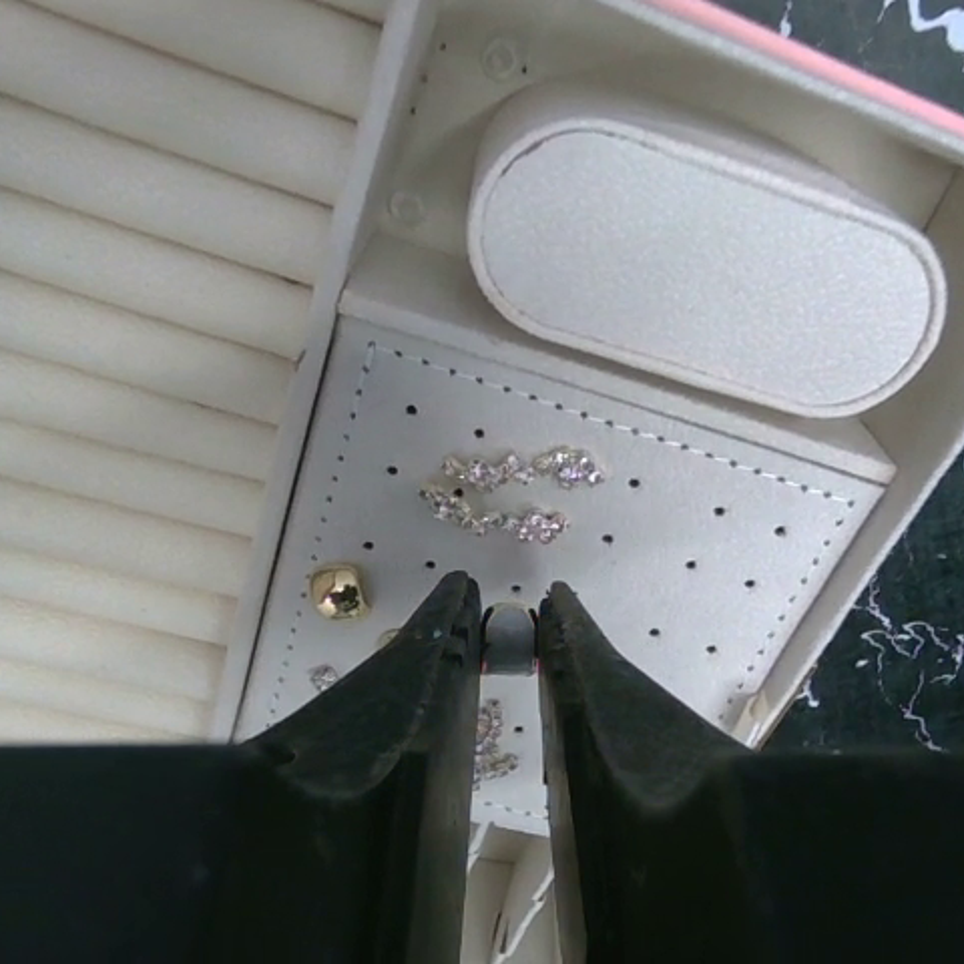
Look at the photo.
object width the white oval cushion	0.035 m
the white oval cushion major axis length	0.070 m
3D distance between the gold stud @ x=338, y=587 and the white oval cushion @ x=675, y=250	0.085 m
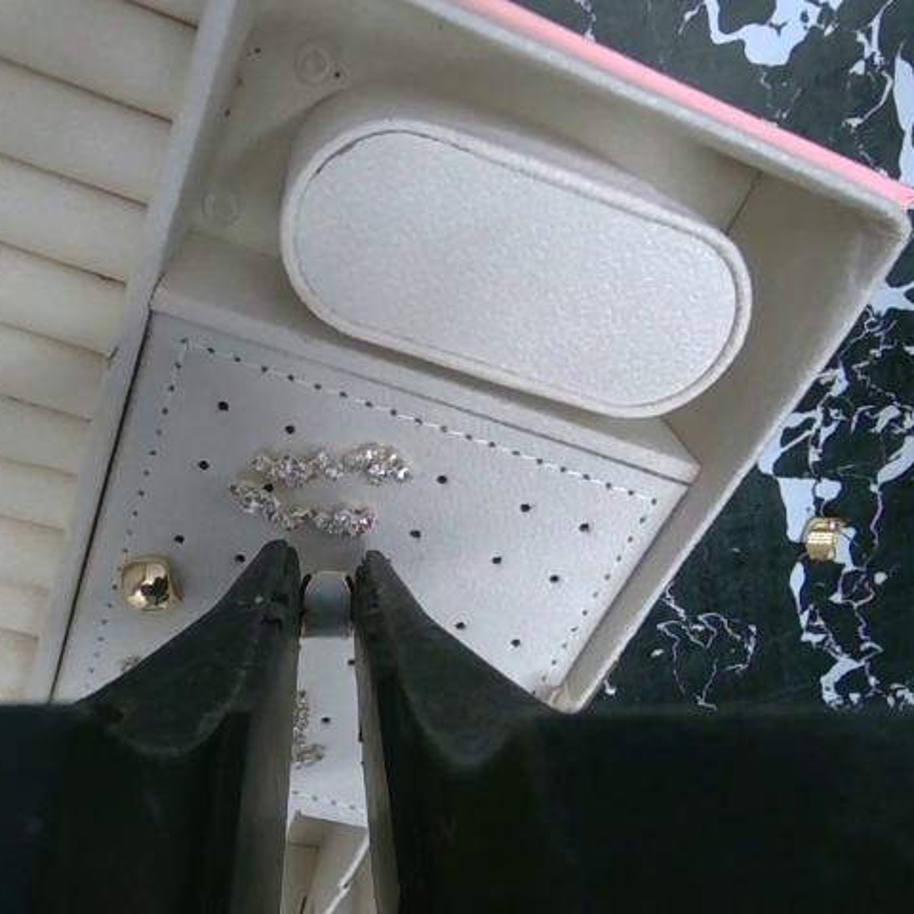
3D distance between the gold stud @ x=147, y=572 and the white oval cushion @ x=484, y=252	0.084 m
